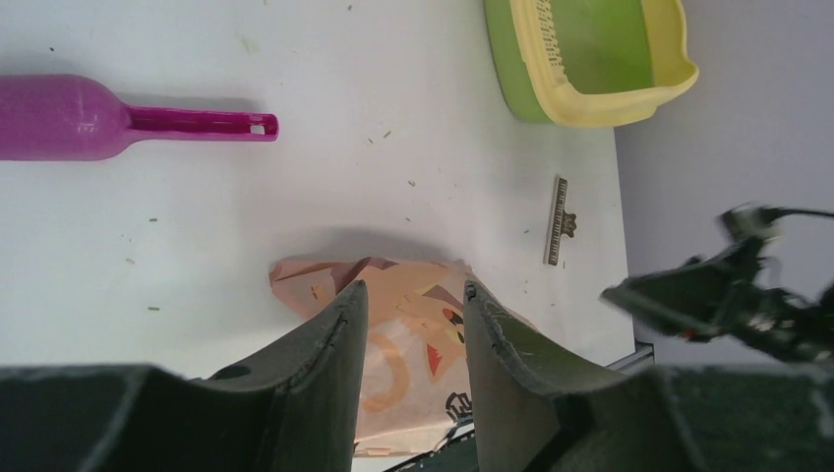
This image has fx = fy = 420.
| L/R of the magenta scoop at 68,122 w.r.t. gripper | left |
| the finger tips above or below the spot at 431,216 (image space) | below |
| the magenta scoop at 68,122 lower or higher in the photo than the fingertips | higher |
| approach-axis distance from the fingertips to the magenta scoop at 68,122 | 0.160 m |
